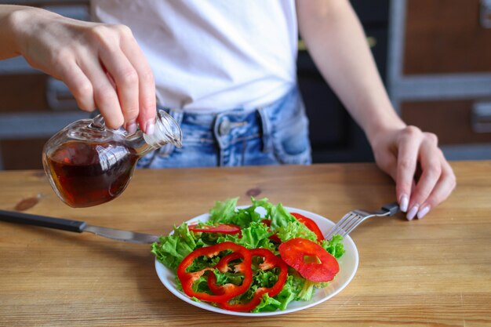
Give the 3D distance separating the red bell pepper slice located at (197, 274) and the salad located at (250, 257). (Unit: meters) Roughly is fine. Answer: 0.06 m
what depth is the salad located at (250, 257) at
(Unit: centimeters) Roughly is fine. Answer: 102 cm
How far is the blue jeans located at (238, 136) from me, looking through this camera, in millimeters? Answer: 1442 mm
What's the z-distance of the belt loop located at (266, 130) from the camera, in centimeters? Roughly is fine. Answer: 146 cm
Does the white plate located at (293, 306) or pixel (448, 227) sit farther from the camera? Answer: pixel (448, 227)
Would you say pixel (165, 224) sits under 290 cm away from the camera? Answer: yes
